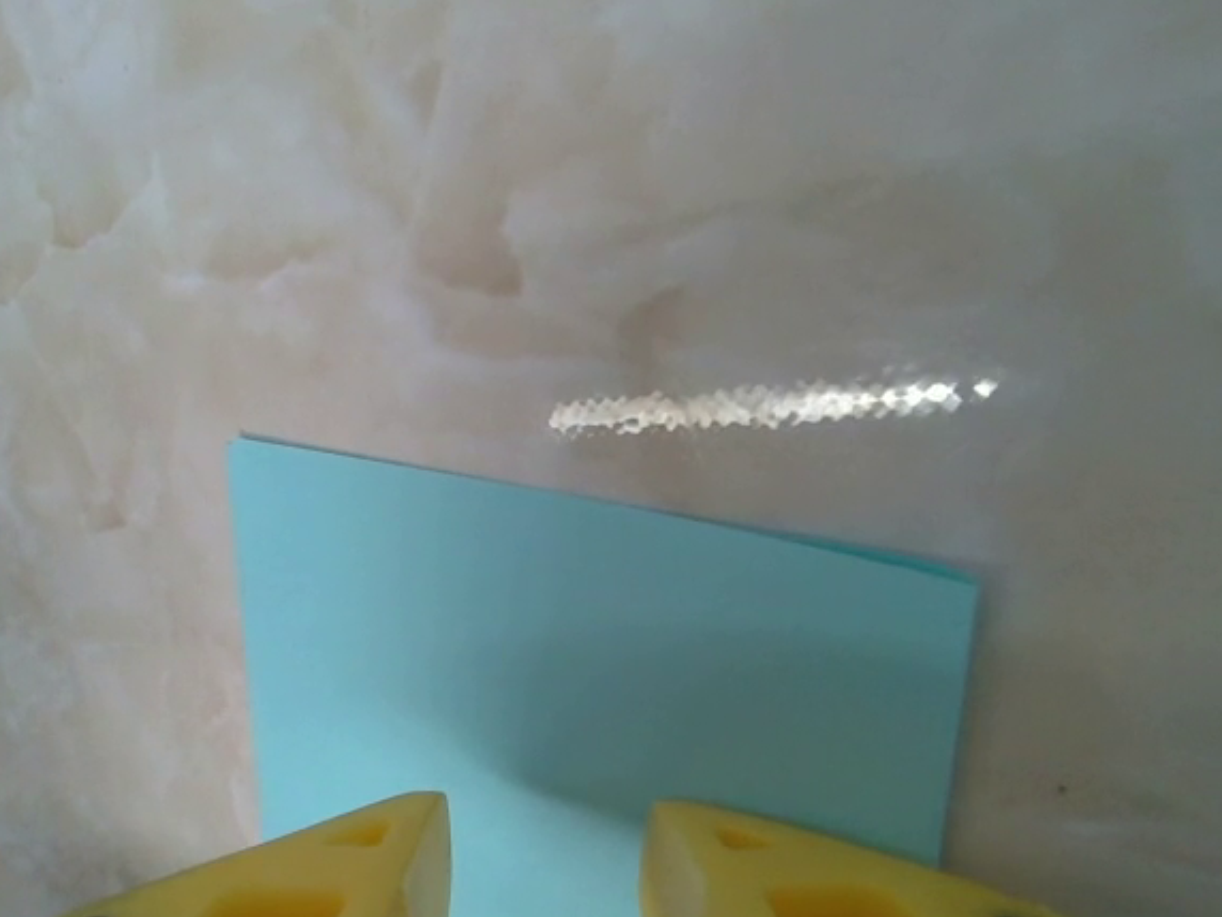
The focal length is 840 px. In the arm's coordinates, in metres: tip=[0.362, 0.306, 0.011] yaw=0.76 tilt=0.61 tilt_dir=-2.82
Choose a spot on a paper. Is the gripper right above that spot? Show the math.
Paper: pixel (556, 659)
Going straight down, the gripper lands at: (578, 813)
Offset right in the picture ≈ -0.003 m
Offset up in the picture ≈ 0.019 m
Picture right, in the arm's axes = (cos(yaw), sin(yaw)) = (cos(0.76), sin(0.76)) = (0.725, 0.689)
Picture up, in the arm's axes = (-sin(yaw), cos(yaw)) = (-0.689, 0.725)
Move = offset right × picture right + offset up × picture up = -0.003 × (0.725, 0.689) + 0.019 × (-0.689, 0.725) = (-0.015, 0.012) m
Target = tip + move = (0.362, 0.306) + (-0.015, 0.012) = (0.347, 0.318) m
Length of the move = √((-0.015)² + 0.012²) = 0.019 m
Lined up (within 0.02 m)? 0.019 < 0.02, so yes
